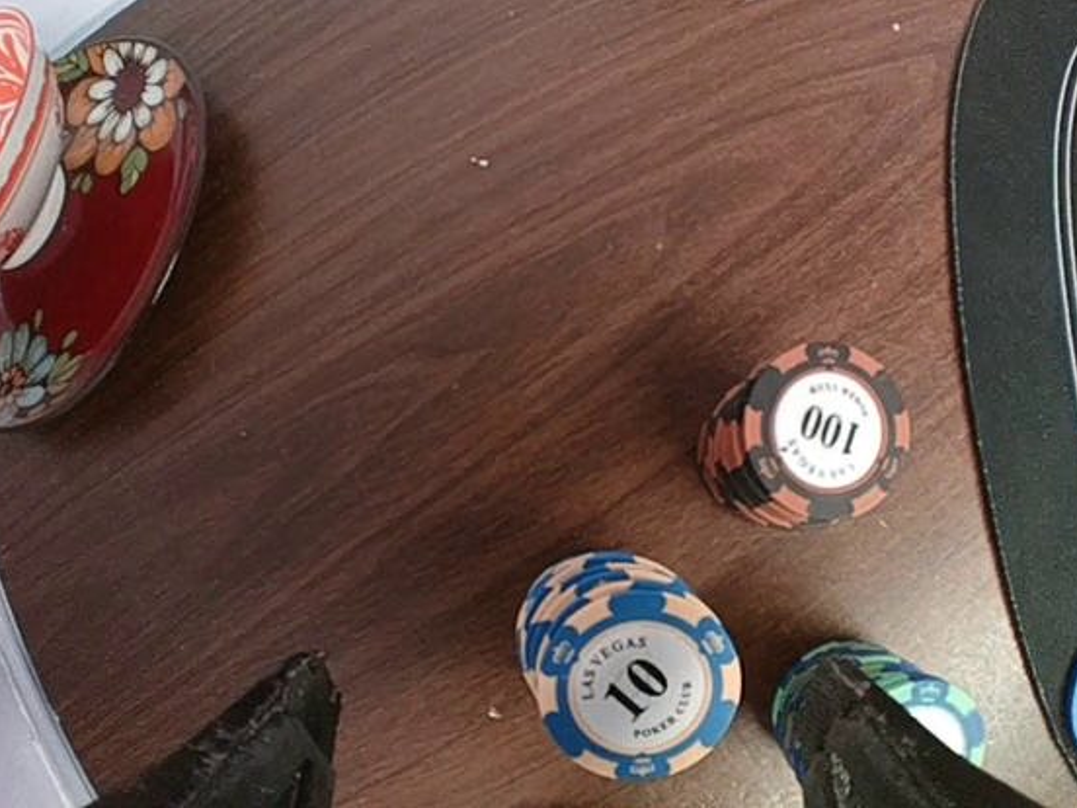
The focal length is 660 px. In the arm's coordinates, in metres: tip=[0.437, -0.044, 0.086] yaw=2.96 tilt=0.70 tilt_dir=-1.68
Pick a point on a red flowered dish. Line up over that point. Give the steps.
Red flowered dish: at (86, 242)
Spot straight below the gripper: (574, 668)
Gap right in the image ~ -0.178 m
Gap up in the image ~ 0.118 m
Image right, in the arm's axes = (cos(yaw), sin(yaw)) = (cos(2.96), sin(2.96)) = (-0.984, 0.181)
Image up, in the arm's axes = (-sin(yaw), cos(yaw)) = (-0.181, -0.984)
Move = gap right * image right + gap up * image up = -0.178 * (-0.984, 0.181) + 0.118 * (-0.181, -0.984) = (0.154, -0.148) m
Target = tip + move = (0.437, -0.044) + (0.154, -0.148) = (0.591, -0.192) m
Length of the move = sqrt(0.154**2 + (-0.148)**2) = 0.214 m
Already lined up (within 0.02 m)? 0.214 >= 0.02, so no
